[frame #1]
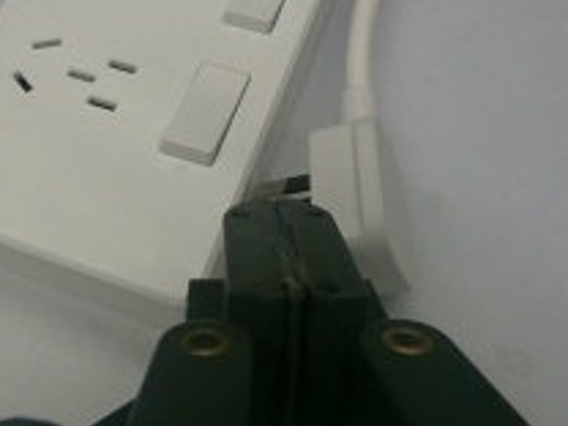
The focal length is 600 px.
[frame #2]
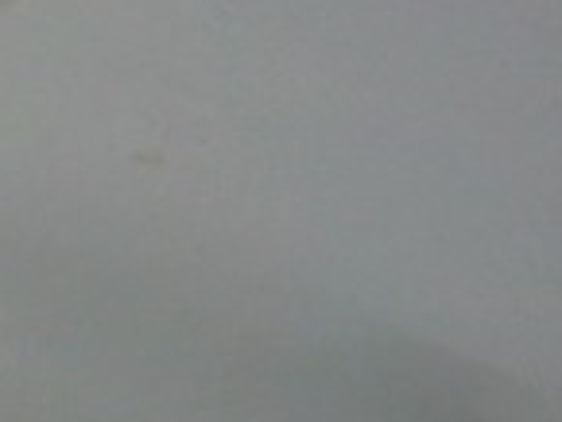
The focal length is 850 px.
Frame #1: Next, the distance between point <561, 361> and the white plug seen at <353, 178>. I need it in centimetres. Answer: 7.2 cm
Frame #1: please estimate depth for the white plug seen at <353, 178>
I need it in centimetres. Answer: 13.1 cm
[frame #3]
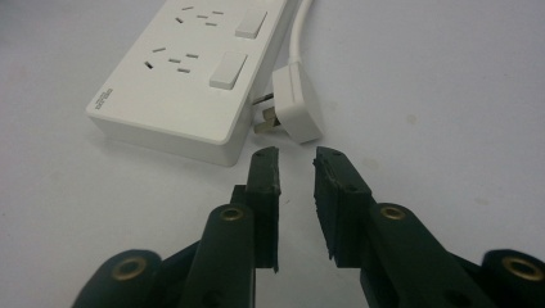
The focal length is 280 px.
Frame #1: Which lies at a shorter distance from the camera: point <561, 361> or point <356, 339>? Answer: Point <356, 339>
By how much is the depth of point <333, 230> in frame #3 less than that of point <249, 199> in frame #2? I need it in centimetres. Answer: 9.1 cm
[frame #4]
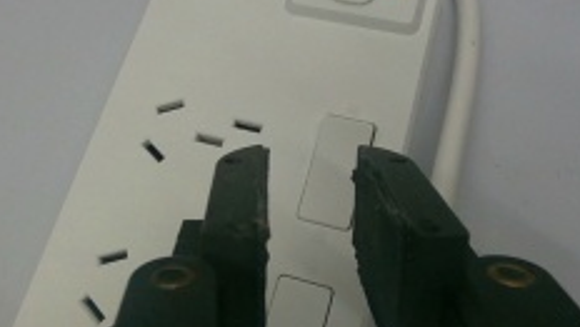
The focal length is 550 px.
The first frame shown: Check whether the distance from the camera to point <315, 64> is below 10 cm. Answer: No
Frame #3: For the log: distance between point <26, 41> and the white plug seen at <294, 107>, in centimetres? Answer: 23.7 cm
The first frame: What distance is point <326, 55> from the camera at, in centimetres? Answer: 18.9 cm
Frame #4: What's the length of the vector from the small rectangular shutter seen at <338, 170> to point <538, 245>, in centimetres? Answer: 6.0 cm
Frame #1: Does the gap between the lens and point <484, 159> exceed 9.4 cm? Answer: Yes
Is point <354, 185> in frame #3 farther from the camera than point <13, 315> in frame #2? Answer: No
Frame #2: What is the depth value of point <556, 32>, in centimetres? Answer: 21.0 cm
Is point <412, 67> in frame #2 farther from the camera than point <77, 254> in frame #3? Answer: Yes
